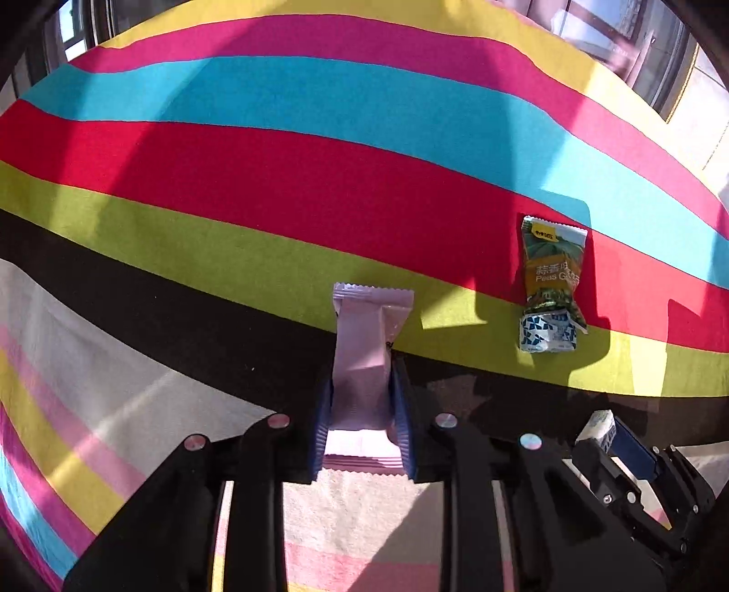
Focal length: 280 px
What is the distance between the camera and the surface at (x=449, y=295)?
Answer: That's 15.3 cm.
Tell me the distance between the camera and the surface at (x=203, y=257).
Answer: 14.9 cm from the camera.
Estimate how far from the lens the surface at (x=137, y=398) is.
Answer: Estimated at 11.1 cm.
Give the 3D distance separating the surface at (x=137, y=398) and the surface at (x=203, y=257).
Answer: Close to 9.3 cm.
In this picture, how far from the camera is the surface at (x=209, y=302)?
Answer: I'd say 14.3 cm.
How far away from the viewer does the surface at (x=274, y=332) sit?
Answer: The depth is 14.0 cm.
